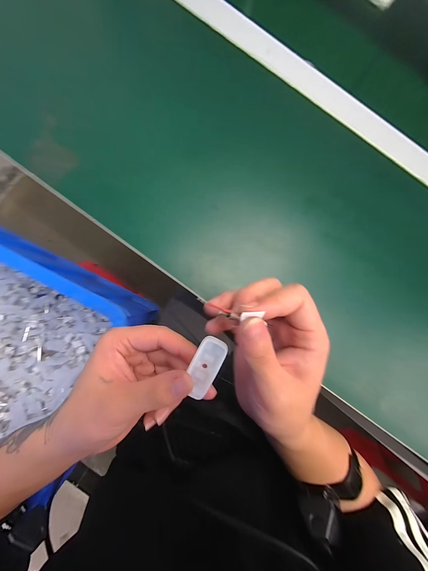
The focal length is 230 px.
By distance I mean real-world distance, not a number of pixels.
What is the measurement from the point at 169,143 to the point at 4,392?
62.1cm

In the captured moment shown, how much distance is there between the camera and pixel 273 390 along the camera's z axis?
0.482ft

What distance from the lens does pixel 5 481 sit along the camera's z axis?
18.0 centimetres

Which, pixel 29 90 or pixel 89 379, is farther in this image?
pixel 29 90

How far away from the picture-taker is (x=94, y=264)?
922mm

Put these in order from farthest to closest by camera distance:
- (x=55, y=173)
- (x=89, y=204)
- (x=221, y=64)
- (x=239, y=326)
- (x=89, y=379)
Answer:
(x=89, y=204)
(x=55, y=173)
(x=221, y=64)
(x=89, y=379)
(x=239, y=326)

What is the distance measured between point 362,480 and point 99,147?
678 mm

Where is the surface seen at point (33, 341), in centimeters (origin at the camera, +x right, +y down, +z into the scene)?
(-38.3, 11.8, 48.7)

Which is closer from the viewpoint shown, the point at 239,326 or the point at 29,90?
the point at 239,326

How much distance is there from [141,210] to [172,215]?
81mm

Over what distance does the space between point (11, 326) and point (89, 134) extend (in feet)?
1.451

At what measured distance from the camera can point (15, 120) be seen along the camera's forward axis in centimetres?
37.2

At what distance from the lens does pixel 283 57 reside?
1.039 feet

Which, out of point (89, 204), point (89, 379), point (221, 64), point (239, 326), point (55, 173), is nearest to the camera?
point (239, 326)

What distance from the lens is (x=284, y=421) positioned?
15.5cm

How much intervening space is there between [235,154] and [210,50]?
0.570 feet

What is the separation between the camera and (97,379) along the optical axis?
165mm

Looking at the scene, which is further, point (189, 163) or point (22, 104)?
point (189, 163)

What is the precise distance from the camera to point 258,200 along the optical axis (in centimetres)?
57.1

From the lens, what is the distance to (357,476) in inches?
9.96

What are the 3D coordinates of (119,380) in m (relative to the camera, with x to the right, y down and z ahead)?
(-0.068, 0.069, 0.167)

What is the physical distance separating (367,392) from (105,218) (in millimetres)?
935

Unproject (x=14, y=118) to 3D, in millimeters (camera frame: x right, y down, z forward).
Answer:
(-321, -268, 370)
